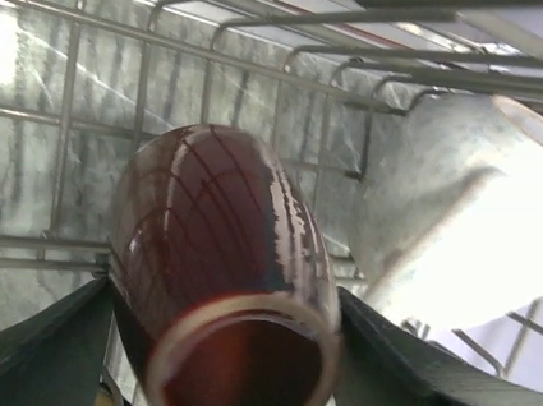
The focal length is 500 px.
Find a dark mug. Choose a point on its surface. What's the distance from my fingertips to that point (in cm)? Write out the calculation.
Where the fingertips would meet: at (217, 296), depth ≈ 14.9 cm
Dark mug: at (207, 221), depth ≈ 12.1 cm
Ahead = object depth − fingertip depth = 12.1 − 14.9 = -2.8 cm
Right of the fingertips ≈ -0.1 cm
Down from the fingertips ≈ -2.1 cm
Total distance = √(ahead² + right² + down²) = √((-2.8)² + (-0.1)² + (-2.1)²) = 3.5 cm
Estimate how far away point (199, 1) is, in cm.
24.3
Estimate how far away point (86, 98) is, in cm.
23.4
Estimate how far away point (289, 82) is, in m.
0.28
